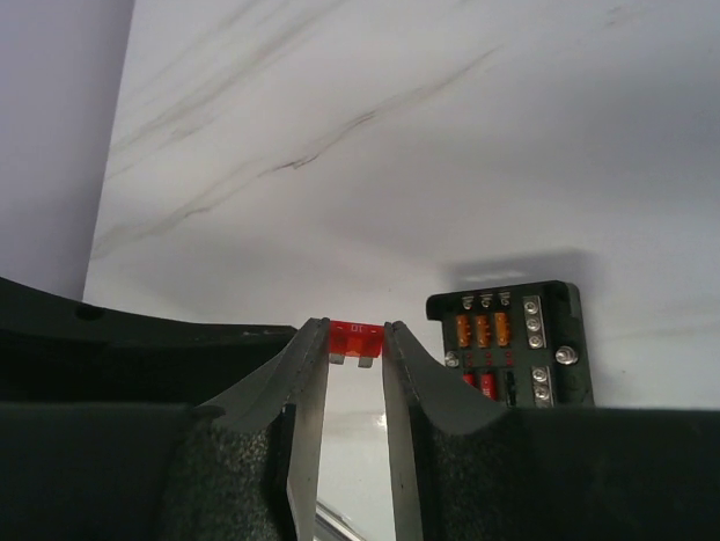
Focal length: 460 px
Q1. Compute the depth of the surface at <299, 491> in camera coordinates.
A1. The camera is 8.5 cm from the surface at <299, 491>.

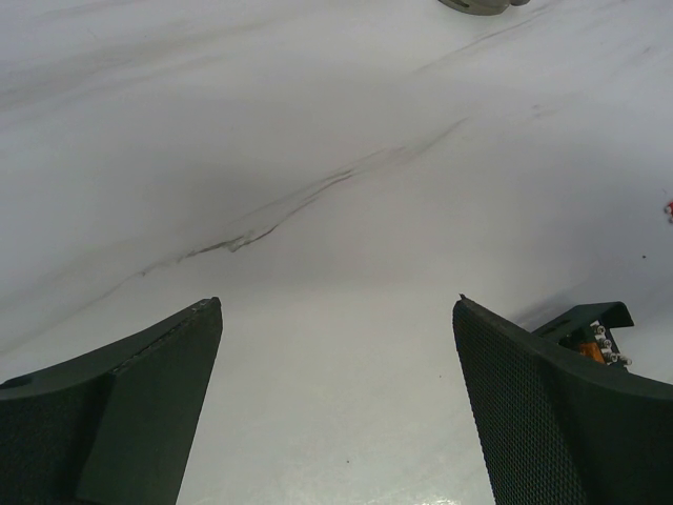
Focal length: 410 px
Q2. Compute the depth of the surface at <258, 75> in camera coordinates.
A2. The camera is 26.2 cm from the surface at <258, 75>.

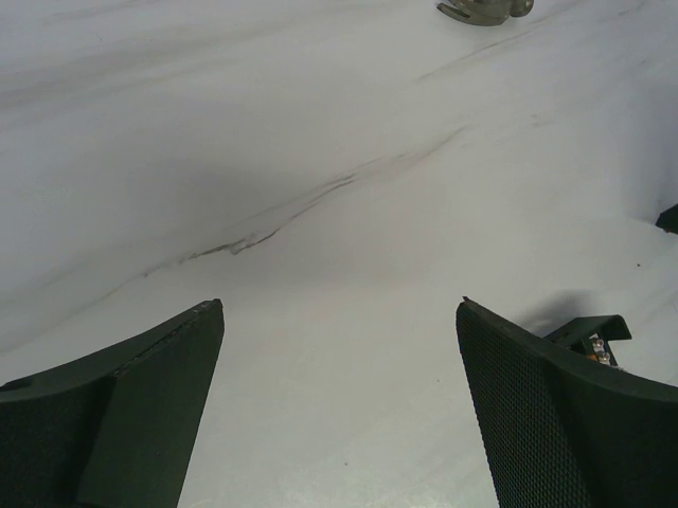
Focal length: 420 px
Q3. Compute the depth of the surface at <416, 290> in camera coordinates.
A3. The camera is 27.2 cm from the surface at <416, 290>.

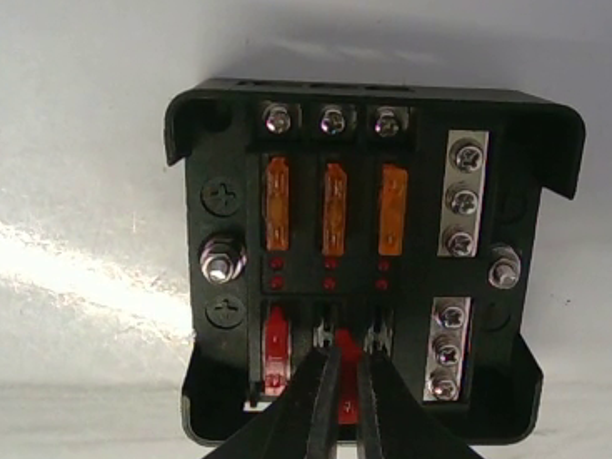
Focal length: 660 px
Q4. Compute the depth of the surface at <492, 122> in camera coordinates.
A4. The camera is 14.1 cm from the surface at <492, 122>.

